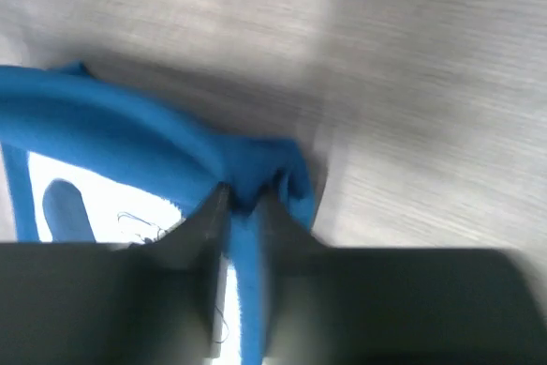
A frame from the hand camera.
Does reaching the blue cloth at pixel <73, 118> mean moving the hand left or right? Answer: left
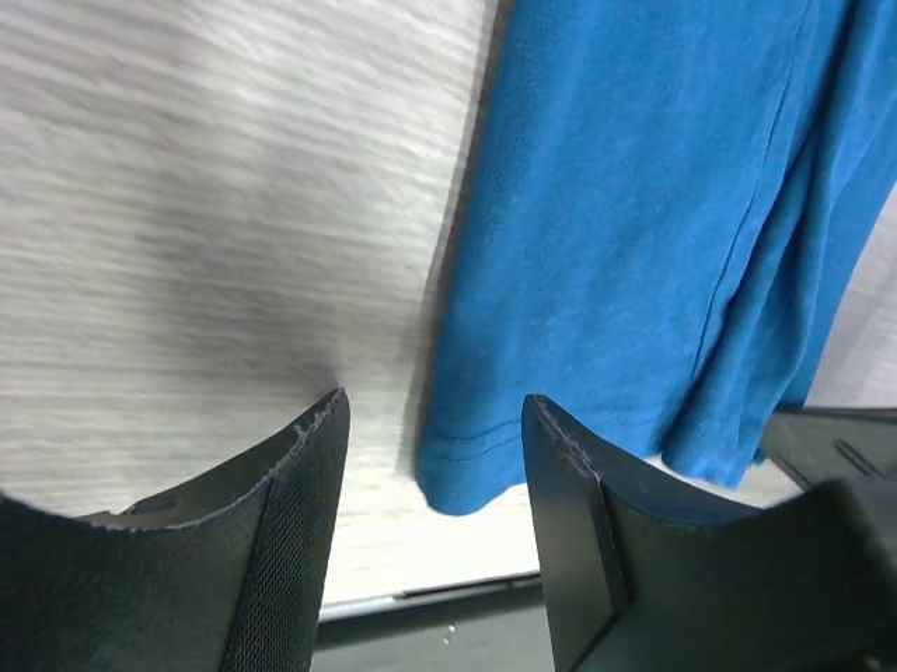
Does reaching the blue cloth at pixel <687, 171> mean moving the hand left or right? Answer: right
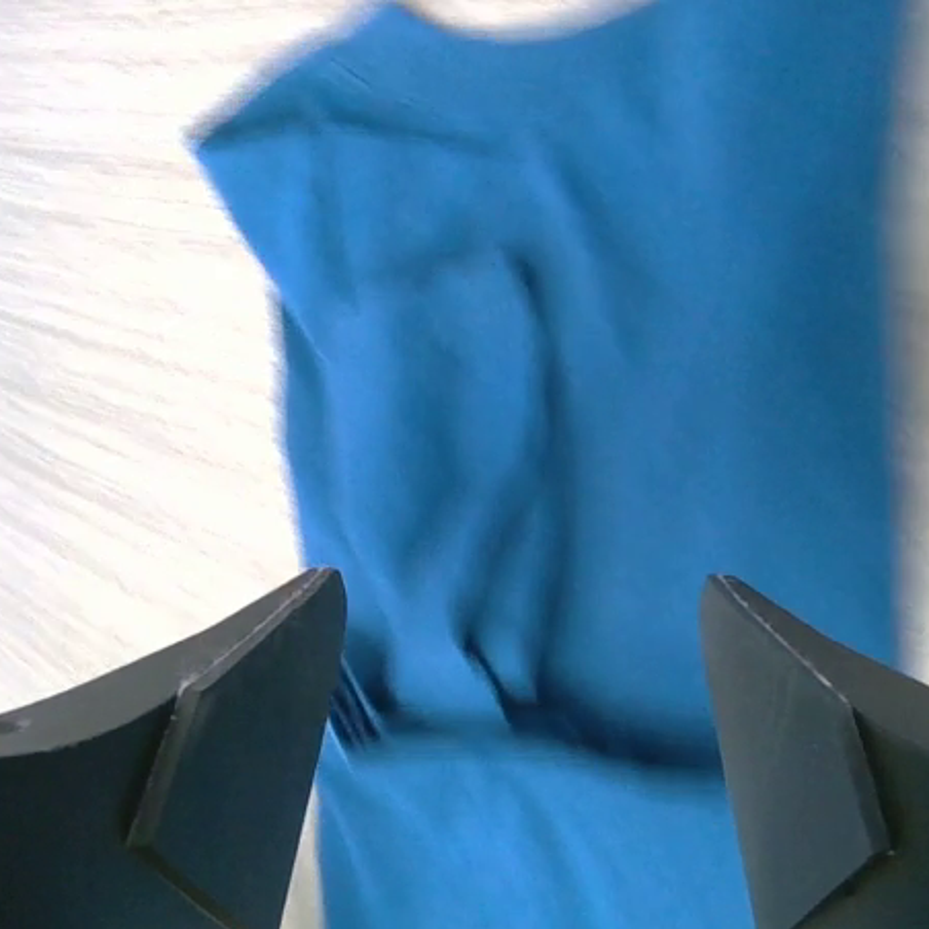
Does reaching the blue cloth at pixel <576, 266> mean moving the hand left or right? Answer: right
